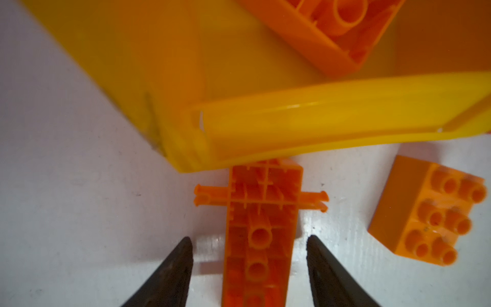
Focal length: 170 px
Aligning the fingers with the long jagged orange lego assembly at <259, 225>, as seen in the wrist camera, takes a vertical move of 1 in up.
